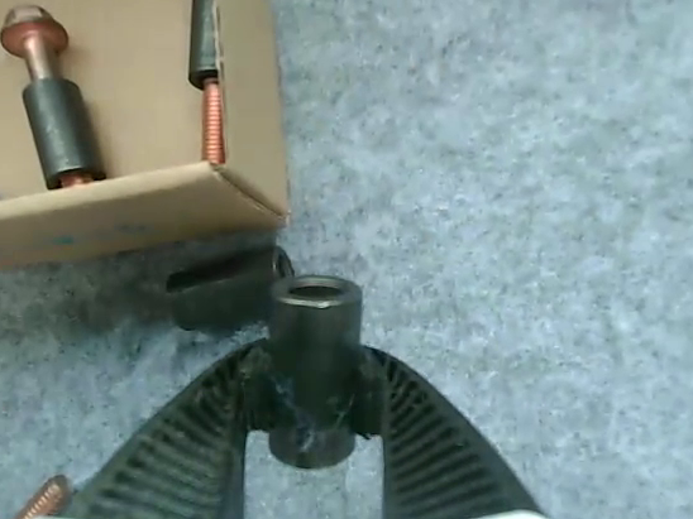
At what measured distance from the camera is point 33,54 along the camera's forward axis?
18.8 centimetres

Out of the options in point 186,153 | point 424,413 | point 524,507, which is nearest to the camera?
point 524,507

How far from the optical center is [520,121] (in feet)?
0.538

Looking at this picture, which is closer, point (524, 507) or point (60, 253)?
point (524, 507)

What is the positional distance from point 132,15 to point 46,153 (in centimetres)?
5.9

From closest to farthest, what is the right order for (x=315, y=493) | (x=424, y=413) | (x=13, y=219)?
(x=424, y=413) → (x=13, y=219) → (x=315, y=493)

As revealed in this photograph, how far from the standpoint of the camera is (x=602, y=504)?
0.146 m

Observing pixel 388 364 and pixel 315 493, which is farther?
pixel 315 493

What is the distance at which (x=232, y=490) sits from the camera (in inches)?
3.46

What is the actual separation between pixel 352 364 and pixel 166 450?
0.123ft

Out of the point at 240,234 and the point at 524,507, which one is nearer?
the point at 524,507

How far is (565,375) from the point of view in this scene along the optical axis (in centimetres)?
15.2

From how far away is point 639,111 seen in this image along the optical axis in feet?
0.515

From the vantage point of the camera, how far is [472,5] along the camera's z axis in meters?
0.172

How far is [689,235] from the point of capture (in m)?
0.150

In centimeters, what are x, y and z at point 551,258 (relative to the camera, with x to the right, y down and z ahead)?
(5.6, 0.0, 15.7)

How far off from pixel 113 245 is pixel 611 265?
14.5cm

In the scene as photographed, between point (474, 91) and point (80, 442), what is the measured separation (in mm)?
164

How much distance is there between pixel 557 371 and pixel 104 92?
0.559ft

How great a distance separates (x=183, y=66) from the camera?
191mm

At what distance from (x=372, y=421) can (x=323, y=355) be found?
0.68 inches

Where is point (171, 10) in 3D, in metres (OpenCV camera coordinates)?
(-0.060, -0.085, 0.196)

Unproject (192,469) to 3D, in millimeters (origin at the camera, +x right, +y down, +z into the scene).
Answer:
(-23, 32, 88)
